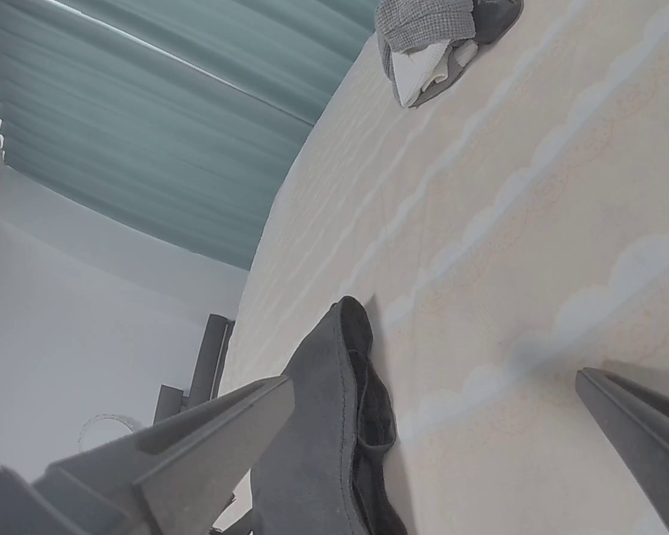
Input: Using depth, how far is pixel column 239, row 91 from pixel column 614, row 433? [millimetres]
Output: Roughly 1894mm
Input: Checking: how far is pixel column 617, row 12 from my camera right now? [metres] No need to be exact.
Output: Roughly 0.08m
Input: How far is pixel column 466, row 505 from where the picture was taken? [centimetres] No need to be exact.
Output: Roughly 11cm
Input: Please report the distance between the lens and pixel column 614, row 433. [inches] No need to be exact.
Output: Roughly 2in
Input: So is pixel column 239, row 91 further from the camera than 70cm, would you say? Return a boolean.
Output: True
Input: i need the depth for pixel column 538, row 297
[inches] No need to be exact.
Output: Roughly 4in
